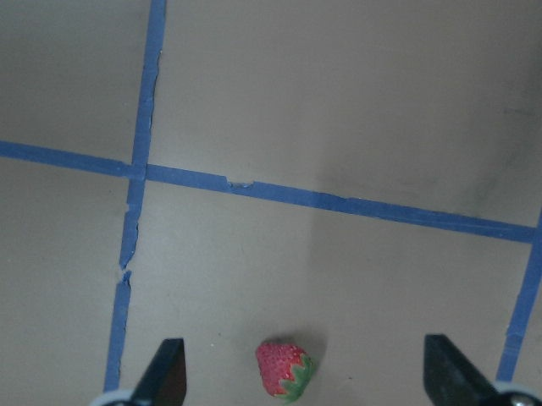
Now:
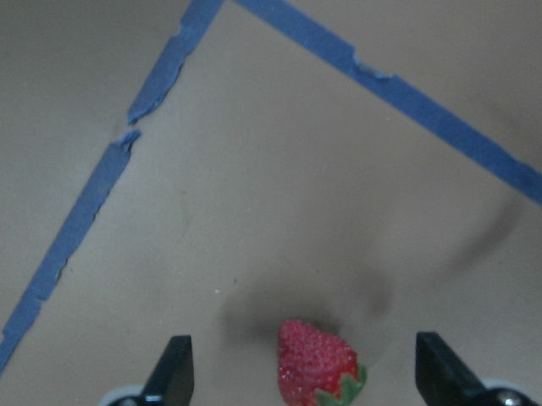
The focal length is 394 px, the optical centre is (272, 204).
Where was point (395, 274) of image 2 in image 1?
[310, 292]
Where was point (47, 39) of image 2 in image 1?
[62, 242]
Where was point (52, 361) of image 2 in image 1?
out of view
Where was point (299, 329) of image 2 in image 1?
[265, 348]
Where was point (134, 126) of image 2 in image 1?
[125, 269]
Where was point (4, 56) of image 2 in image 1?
[42, 260]
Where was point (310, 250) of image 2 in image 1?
[254, 298]
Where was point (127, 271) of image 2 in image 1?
hidden
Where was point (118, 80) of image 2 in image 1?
[107, 248]
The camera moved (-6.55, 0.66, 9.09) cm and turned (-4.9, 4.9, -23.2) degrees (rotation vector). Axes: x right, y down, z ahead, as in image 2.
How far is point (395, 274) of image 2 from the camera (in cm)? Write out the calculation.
Match in image 1: (310, 292)
Lens distortion: small
With the camera's turn undone = (310, 292) rotated by (4.9, -4.9, 23.2) degrees = (246, 259)
Disparity in x = 246 - 395 = -149 px
Pixels from centre = 246 - 272 = -26 px
Depth = (focal length * move right - pixels from centre * move ahead) / disparity = (394 * (-6.55) - (-26) * 9.09) / (-149) = (-2580.7 - (-236.34)) / (-149) = -2344.36 / (-149) = 15.7 cm
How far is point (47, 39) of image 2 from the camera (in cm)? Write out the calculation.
Match in image 1: (62, 242)
Lens distortion: small
With the camera's turn undone = (62, 242) rotated by (4.9, -4.9, 23.2) degrees = (25, 113)
Disparity in y = 113 - 39 = 74 px
Pixels from centre = 113 - 204 = -91 px
Depth = (focal length * move down - pixels from centre * move ahead) / disparity = (394 * 0.66 - (-91) * 9.09) / 74 = (260.04 - (-827.19)) / 74 = 1087.23 / 74 = 14.7 cm
